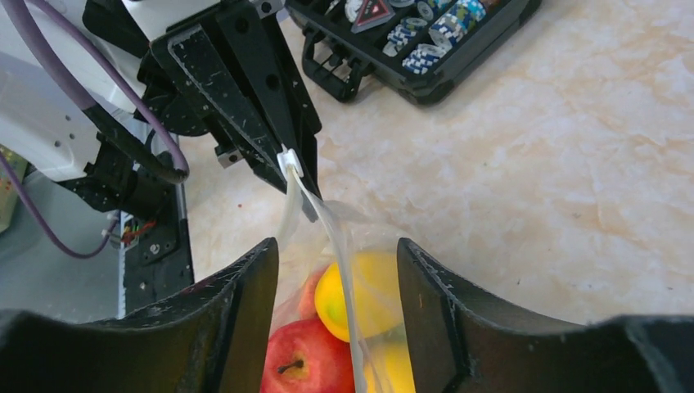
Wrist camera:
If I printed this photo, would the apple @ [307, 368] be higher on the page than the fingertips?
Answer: no
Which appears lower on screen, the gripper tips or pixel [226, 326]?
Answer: pixel [226, 326]
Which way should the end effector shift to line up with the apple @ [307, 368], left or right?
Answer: left
